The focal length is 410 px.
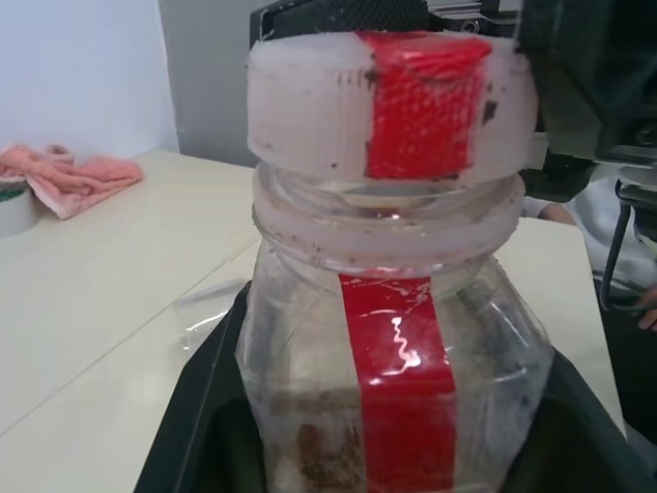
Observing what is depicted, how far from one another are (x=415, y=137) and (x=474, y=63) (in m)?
0.014

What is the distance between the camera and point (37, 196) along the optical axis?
533 millimetres

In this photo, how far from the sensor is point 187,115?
0.839 m

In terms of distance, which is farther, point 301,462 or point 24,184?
point 24,184

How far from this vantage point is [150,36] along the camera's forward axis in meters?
0.776

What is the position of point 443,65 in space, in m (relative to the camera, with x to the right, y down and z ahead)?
(0.018, -0.028, 0.063)

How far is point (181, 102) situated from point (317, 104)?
863 millimetres

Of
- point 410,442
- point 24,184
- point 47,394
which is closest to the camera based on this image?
point 410,442

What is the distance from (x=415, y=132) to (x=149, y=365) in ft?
1.067

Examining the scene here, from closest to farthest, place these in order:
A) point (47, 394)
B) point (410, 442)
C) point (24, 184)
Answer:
point (410, 442) → point (47, 394) → point (24, 184)

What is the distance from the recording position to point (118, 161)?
2.159 ft

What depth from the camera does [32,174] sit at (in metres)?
0.528

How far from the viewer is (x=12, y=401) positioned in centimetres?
29.1

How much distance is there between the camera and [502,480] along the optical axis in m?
0.063

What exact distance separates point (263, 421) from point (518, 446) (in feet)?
0.129

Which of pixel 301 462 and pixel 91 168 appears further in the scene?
pixel 91 168

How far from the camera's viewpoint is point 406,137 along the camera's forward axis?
66mm

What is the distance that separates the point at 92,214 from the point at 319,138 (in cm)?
60.4

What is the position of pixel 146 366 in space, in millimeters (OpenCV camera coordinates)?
(-146, 96, 325)

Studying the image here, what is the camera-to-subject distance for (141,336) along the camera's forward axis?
0.354 meters

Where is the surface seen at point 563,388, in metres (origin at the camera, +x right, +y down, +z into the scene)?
(0.036, 0.022, 0.062)

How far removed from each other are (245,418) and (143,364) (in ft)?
1.010

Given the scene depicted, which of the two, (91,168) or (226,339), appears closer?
(226,339)
